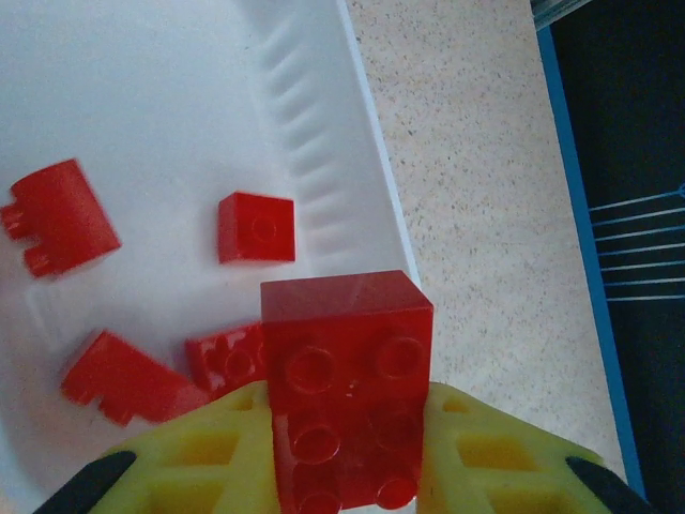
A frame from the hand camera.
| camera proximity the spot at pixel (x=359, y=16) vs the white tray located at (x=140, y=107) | The white tray located at (x=140, y=107) |
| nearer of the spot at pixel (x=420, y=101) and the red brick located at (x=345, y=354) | The red brick located at (x=345, y=354) |
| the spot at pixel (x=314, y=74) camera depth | 21.2 centimeters |
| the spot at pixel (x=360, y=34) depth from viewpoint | 29.0 centimeters |
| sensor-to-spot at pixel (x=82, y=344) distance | 16.3 centimeters |
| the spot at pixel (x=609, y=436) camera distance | 44.2 centimeters |
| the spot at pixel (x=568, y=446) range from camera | 6.4 centimeters |
